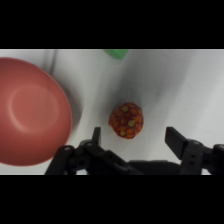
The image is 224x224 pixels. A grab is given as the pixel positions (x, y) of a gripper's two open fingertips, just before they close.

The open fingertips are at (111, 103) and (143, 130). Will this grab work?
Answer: Yes

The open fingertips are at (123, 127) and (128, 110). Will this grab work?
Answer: No

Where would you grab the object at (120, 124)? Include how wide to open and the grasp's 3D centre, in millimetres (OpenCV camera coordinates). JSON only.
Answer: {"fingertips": [[106, 131], [145, 107]], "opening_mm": 88, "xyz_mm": [26, 12, 233]}

